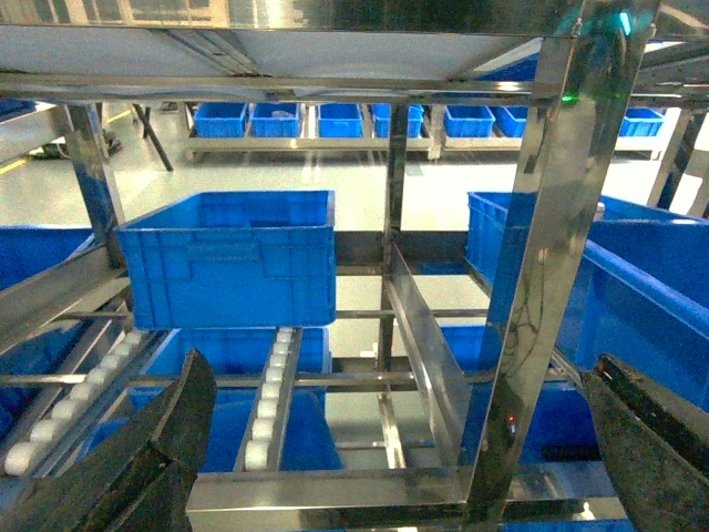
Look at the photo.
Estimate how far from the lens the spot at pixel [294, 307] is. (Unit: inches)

27.5 in

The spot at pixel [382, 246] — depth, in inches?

43.3 in

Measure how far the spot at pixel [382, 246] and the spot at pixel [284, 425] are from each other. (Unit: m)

0.641 m

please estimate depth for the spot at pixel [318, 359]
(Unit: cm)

115.3 cm

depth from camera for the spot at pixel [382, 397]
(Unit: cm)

126.0 cm

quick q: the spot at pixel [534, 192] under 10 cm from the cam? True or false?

false

